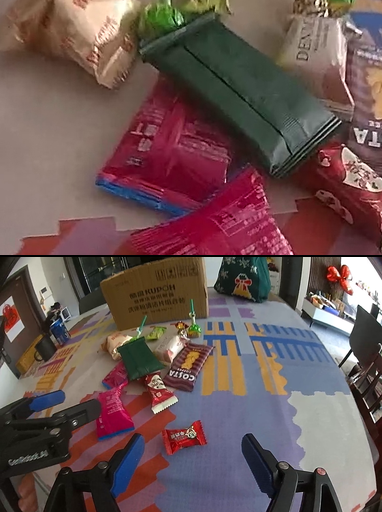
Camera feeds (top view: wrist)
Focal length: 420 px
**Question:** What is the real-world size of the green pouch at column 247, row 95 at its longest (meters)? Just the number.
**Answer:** 0.084

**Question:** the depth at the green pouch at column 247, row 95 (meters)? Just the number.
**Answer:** 0.178

